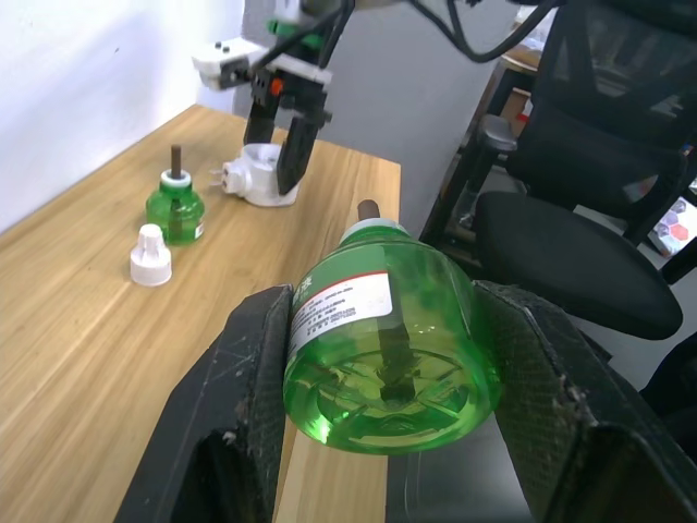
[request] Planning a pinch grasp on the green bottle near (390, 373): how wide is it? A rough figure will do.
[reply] 4 cm.
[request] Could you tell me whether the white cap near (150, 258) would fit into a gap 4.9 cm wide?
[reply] Yep.
